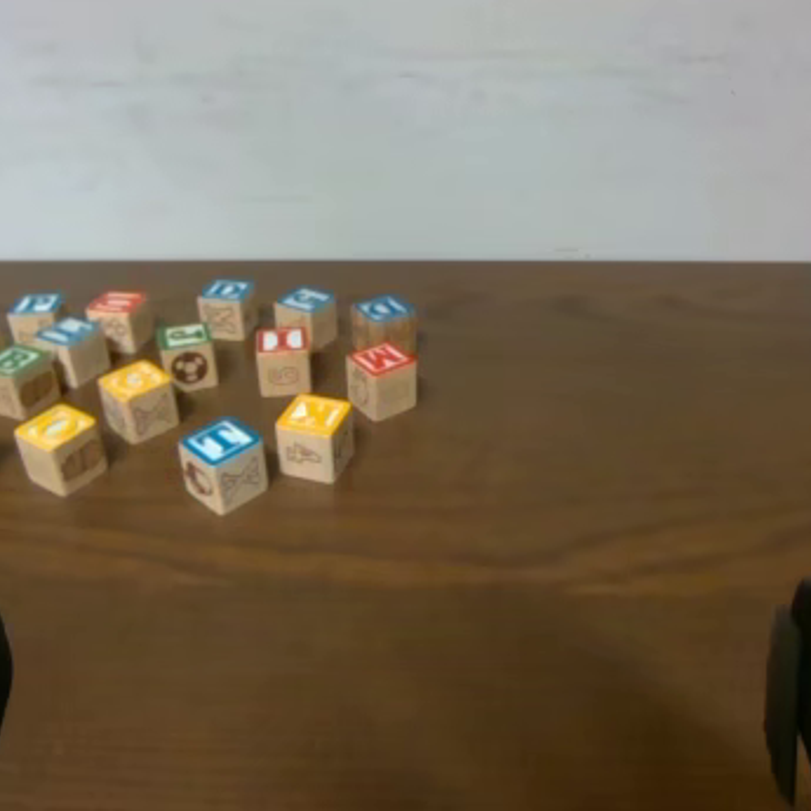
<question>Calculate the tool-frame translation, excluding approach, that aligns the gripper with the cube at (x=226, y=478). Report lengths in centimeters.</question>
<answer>To line the gripper up with the cube at (x=226, y=478) in its own frame, it should move 7.4 centimeters to the left and 11.5 centimeters down.</answer>
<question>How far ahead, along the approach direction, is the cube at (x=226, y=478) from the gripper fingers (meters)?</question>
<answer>0.230 meters from the fingertips.</answer>
